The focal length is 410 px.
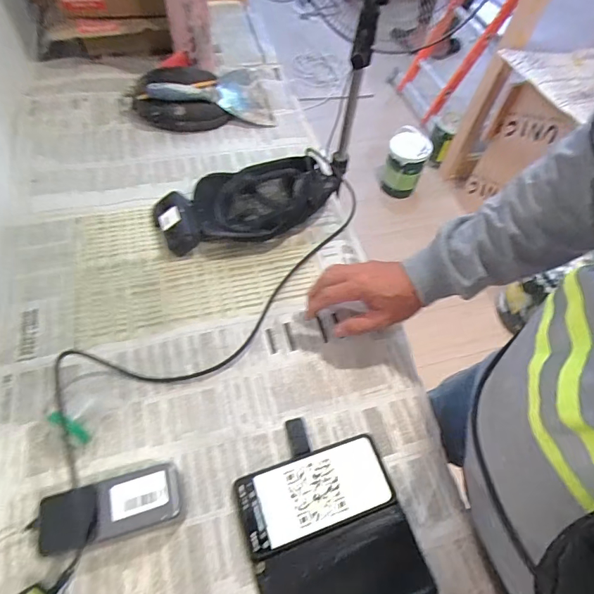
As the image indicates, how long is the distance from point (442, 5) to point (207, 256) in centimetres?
231.7

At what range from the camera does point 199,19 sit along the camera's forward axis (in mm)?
751

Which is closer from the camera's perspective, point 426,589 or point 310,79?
point 426,589

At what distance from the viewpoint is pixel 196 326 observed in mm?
550

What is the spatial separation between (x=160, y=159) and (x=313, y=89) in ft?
5.622

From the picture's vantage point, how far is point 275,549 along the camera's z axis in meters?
0.417

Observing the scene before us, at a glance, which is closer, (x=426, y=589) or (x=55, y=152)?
(x=426, y=589)

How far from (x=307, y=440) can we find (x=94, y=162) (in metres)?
0.582

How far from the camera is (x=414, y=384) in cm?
53.5

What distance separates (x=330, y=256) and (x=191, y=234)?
0.213 m

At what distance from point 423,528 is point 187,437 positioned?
28.1cm

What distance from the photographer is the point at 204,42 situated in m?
0.799

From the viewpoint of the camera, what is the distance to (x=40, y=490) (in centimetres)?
43.7

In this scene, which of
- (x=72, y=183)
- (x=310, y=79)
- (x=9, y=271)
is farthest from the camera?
(x=310, y=79)

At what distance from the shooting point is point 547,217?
0.407 m

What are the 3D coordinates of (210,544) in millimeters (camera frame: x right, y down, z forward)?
(-90, 257, 424)

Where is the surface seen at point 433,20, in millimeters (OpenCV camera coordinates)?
(725, -1466, 2161)

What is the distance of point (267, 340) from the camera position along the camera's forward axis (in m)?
0.551

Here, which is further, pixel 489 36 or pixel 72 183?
pixel 489 36

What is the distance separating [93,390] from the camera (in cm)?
49.7

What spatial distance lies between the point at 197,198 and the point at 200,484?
16.33 inches

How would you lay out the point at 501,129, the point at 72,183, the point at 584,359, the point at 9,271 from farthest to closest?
1. the point at 501,129
2. the point at 72,183
3. the point at 9,271
4. the point at 584,359

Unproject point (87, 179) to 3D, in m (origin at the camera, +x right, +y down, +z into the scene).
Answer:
(-0.352, -0.198, 0.685)
